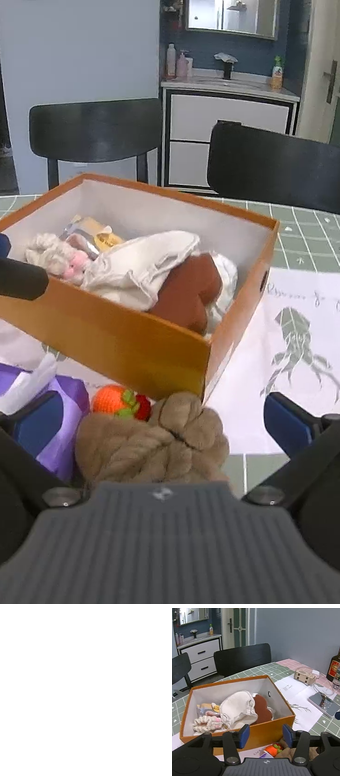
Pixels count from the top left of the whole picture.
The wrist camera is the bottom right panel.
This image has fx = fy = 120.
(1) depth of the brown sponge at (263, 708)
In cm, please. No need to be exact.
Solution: I'd say 35 centimeters.
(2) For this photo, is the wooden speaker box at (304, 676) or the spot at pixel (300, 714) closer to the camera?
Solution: The spot at pixel (300, 714), it seems.
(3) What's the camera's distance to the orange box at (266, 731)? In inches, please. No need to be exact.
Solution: It's about 11 inches away.
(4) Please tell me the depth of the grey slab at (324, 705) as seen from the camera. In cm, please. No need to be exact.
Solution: Depth: 45 centimeters.
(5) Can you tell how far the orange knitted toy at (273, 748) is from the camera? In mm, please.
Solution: Approximately 277 millimeters.
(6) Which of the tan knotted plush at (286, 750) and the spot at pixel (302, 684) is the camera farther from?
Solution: The spot at pixel (302, 684) is more distant.
